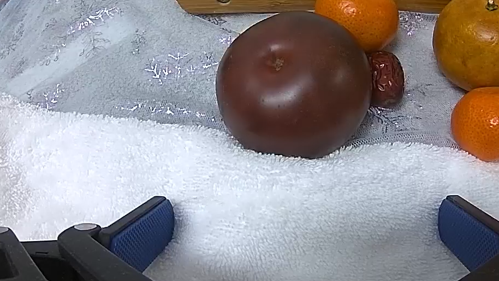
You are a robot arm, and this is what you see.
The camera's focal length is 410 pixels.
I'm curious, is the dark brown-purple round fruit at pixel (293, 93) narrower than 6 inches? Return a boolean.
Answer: True
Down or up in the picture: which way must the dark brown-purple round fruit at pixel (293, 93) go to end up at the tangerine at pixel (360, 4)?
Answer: Up.
